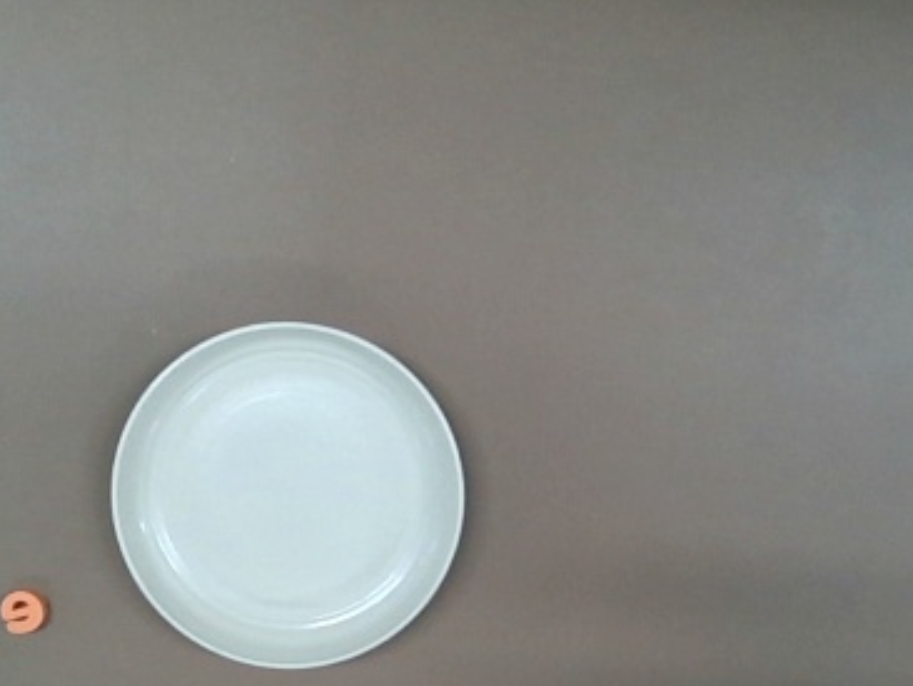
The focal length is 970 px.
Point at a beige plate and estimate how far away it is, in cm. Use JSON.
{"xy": [285, 495], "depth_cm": 56.4}
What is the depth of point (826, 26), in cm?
53.2
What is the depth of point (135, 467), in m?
0.549
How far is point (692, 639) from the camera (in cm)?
58.2
